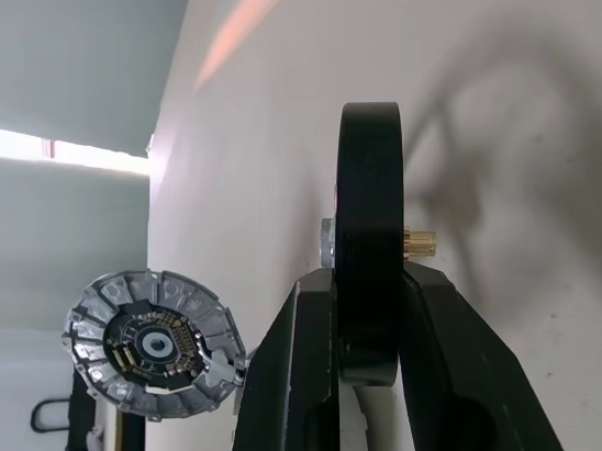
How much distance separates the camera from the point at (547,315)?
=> Maybe 4.4 inches.
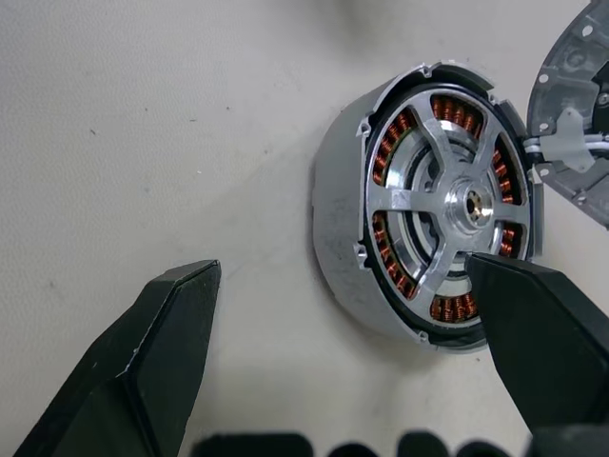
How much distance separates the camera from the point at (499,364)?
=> Maybe 3.4 inches.
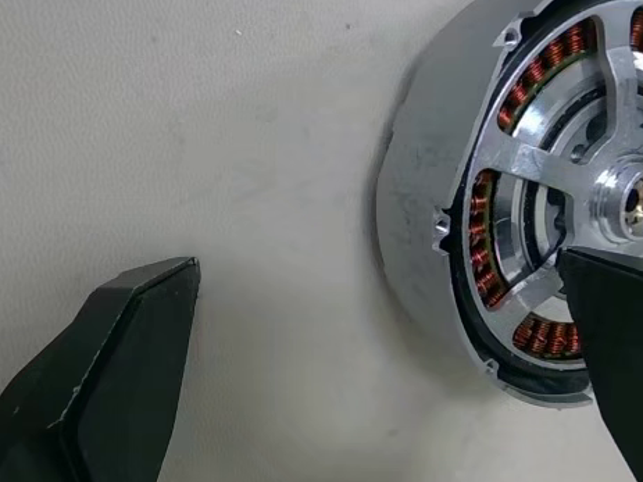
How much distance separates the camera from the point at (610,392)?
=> Maybe 3.4 inches.
